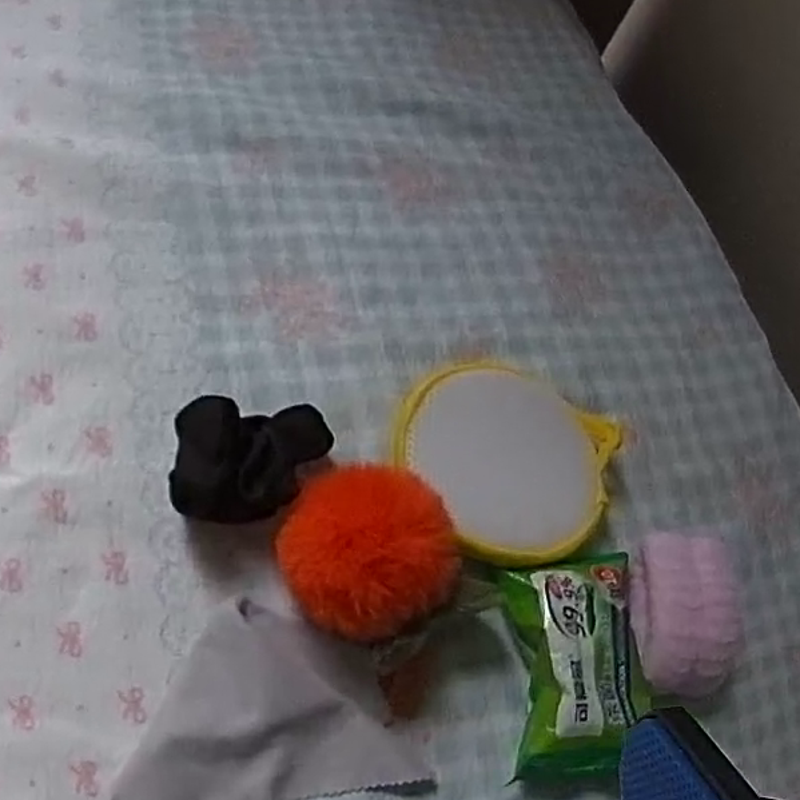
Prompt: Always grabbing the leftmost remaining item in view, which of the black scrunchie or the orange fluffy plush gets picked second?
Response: the orange fluffy plush

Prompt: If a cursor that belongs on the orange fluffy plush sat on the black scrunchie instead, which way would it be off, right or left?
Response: left

